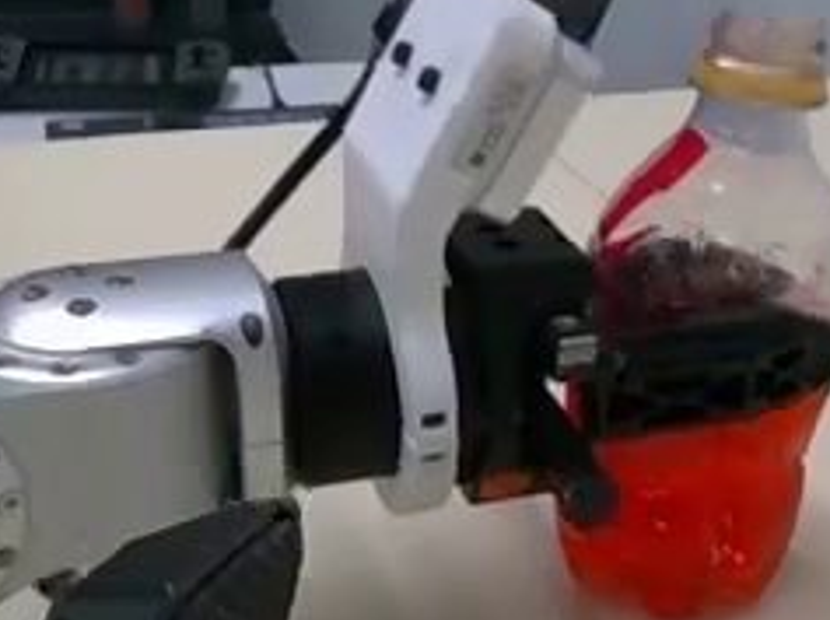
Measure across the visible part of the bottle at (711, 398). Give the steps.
True size ~ 14.7 cm
Endpoints: (681, 619), (765, 19)
Size in the image = sqrt((765 - 681)**2 + (619 - 19)**2) = 606 px
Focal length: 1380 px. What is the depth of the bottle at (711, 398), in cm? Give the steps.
Distance = focal length * true size / size in the image = 1380 * 14.7 / 606 = 33.5 cm
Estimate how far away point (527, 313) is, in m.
0.293
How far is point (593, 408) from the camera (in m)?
0.310
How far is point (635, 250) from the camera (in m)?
0.318
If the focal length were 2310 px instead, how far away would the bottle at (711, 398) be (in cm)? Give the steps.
Distance = focal length * true size / size in the image = 2310 * 14.7 / 606 = 56.0 cm
